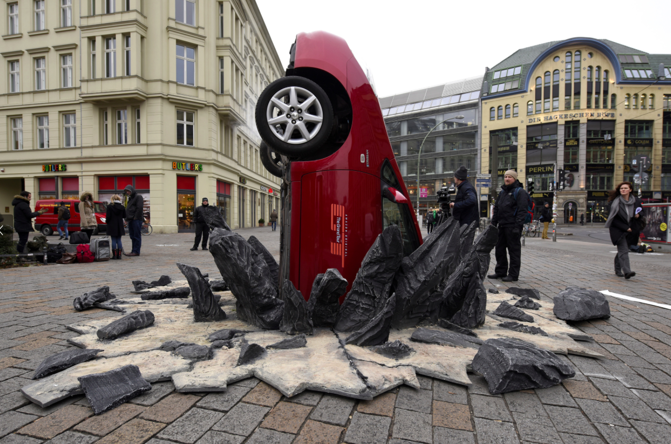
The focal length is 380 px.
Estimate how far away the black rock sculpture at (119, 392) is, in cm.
196.4
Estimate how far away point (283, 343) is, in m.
2.654
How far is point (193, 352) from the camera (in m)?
2.447
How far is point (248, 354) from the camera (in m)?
2.406
